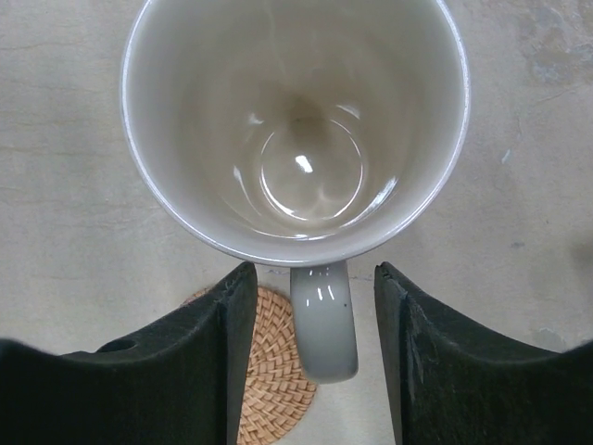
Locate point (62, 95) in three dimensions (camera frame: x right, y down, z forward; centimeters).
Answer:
(-14.5, -7.9, 25.8)

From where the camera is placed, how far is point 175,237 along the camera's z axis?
24.8 centimetres

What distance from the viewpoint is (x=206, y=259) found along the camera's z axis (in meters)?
0.246

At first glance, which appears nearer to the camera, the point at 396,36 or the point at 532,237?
the point at 396,36

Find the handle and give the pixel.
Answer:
(323, 320)

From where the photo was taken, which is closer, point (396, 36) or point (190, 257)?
point (396, 36)

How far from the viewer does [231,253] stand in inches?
4.11

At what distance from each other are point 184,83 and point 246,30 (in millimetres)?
29

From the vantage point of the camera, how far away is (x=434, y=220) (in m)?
0.235

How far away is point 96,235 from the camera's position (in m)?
0.252

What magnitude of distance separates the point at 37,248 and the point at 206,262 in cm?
10.6

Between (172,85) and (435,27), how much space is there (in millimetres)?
77

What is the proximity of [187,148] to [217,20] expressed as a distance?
4.1 cm

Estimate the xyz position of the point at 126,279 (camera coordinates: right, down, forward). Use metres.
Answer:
(-0.103, 0.035, 0.249)

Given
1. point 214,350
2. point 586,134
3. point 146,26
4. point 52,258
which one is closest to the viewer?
point 214,350

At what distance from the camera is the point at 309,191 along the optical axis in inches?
9.43

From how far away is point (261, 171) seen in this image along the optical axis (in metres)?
0.235

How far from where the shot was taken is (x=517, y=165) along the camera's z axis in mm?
233
